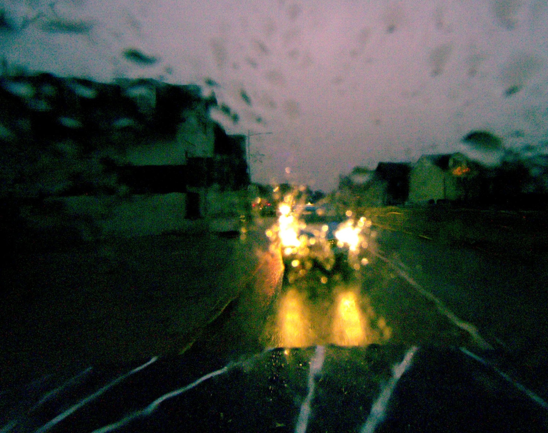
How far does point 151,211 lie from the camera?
15.0 m

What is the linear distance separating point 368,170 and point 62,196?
70839 millimetres

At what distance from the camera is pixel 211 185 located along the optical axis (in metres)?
14.4

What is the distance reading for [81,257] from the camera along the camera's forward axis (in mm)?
9716

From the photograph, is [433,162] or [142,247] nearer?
[142,247]

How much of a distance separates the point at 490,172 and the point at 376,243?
3523cm

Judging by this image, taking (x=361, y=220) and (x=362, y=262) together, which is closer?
(x=362, y=262)

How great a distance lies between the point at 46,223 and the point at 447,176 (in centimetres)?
4491

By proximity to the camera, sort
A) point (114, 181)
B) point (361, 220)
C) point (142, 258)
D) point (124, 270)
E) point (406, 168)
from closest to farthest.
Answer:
1. point (124, 270)
2. point (142, 258)
3. point (114, 181)
4. point (361, 220)
5. point (406, 168)

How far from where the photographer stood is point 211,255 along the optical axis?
1004cm

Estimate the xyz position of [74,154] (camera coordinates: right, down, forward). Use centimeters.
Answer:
(-1144, -372, 1857)

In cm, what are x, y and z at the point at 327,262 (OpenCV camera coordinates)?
(127, 107, 632)

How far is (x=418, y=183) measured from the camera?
45.9 meters

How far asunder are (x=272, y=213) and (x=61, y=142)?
22674mm

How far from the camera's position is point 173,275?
747 centimetres

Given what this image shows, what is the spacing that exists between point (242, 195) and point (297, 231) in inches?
1163

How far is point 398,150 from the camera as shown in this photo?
2403 inches

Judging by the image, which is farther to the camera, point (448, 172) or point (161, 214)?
point (448, 172)

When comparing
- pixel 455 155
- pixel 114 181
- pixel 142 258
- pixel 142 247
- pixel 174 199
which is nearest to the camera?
pixel 142 258

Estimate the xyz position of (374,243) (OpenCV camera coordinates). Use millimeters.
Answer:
(4185, 1101, 10909)

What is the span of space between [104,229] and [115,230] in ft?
1.64

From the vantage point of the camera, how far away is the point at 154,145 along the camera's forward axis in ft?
59.8

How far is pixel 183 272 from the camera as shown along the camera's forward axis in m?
7.64
